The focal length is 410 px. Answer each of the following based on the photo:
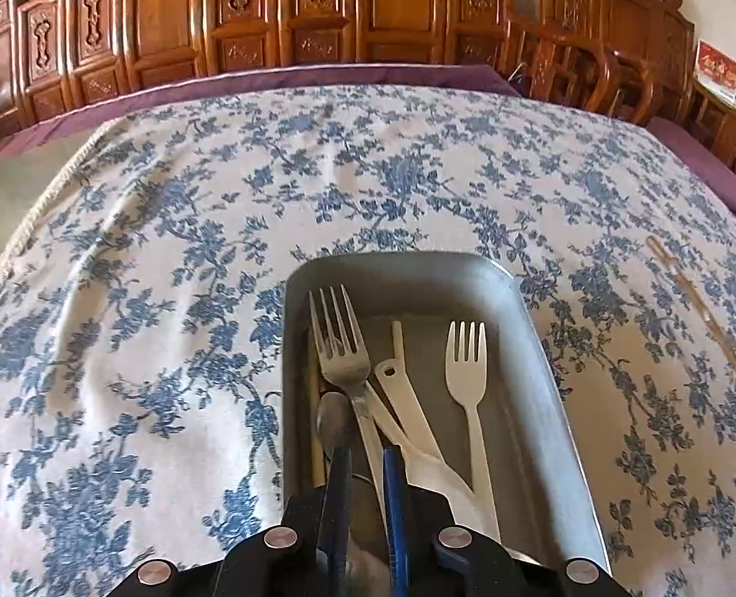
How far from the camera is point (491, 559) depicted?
0.06 metres

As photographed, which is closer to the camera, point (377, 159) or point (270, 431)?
point (270, 431)

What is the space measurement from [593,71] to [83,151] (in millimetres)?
960

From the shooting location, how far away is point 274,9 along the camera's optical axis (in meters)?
0.97

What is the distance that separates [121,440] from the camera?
0.19 metres

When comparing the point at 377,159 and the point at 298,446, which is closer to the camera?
the point at 298,446

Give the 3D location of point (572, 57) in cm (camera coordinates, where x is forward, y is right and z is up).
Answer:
(74.9, 46.4, 57.8)

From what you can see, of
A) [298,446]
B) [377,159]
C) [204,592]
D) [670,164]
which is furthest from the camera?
[670,164]

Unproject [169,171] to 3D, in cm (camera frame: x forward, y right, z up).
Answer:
(39.6, -21.2, 14.4)

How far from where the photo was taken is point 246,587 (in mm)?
54

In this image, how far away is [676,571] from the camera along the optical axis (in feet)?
0.48

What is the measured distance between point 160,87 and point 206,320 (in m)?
1.12

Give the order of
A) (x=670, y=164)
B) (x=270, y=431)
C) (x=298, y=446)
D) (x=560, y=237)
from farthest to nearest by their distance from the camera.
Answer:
(x=670, y=164) > (x=560, y=237) > (x=270, y=431) > (x=298, y=446)

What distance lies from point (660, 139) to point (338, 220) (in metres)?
1.09

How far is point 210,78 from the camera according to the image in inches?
39.63

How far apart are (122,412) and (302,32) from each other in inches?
46.79

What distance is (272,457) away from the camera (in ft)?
0.64

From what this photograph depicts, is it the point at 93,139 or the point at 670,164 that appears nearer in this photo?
the point at 93,139

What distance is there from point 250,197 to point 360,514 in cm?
28.4

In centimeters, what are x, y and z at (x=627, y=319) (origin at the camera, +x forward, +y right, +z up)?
(27.6, 20.3, -1.0)

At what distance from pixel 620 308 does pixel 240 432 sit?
0.29 m

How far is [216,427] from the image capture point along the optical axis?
204 mm

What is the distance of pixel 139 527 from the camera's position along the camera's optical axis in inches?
6.35
